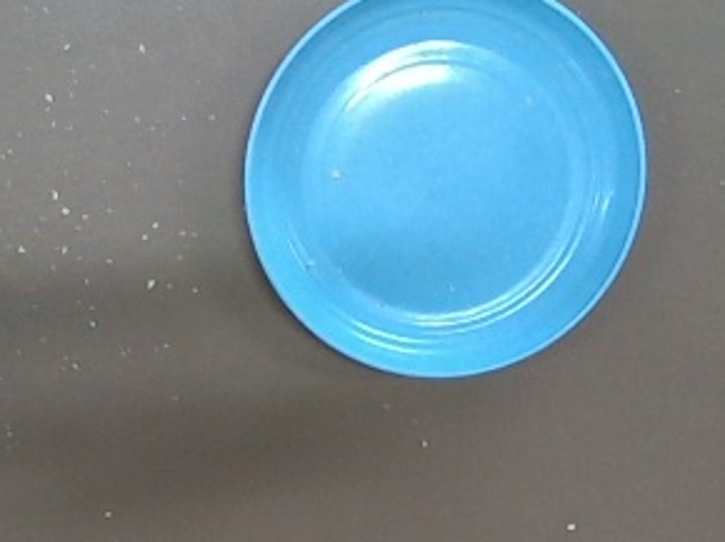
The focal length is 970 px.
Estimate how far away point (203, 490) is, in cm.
52.2
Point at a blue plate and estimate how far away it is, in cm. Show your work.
Location: (446, 156)
Edge pixels: (246, 174), (643, 174)
Size in pixels = 643 - 246 = 397 px
Real size: about 19.8 cm
Distance from the camera = focal length * real size / size in pixels = 970 * 19.8 / 397 = 48.4 cm
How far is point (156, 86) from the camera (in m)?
0.479
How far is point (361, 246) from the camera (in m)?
0.494
